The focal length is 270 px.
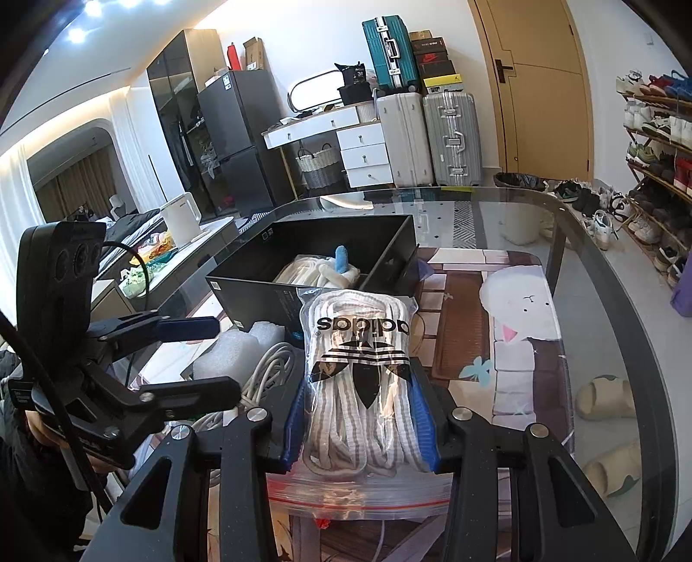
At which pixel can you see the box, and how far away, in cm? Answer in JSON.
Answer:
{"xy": [242, 285], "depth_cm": 20.4}

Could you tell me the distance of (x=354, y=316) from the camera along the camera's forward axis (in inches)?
4.83

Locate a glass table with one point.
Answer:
(606, 277)

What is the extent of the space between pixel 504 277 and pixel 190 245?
116.0cm

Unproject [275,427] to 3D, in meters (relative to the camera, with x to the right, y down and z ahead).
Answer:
(-0.027, 0.041, 0.074)

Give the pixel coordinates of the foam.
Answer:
(229, 350)

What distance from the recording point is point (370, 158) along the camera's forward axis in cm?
173.7

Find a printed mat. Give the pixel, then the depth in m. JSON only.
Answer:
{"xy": [510, 311], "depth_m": 0.211}

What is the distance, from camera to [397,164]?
1.693 m

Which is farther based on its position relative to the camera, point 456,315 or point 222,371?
point 456,315

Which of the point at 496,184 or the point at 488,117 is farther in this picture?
the point at 488,117

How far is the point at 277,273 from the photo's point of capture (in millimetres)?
321

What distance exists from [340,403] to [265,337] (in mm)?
122

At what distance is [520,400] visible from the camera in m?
0.148

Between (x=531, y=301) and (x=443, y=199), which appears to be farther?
(x=443, y=199)

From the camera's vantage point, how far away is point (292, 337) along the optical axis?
213 millimetres

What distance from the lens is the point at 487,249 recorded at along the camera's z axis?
0.323 meters

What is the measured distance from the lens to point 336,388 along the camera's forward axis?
0.324ft

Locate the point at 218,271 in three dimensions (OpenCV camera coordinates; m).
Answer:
(-0.144, -0.028, 0.244)

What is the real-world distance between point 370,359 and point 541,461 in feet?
0.248
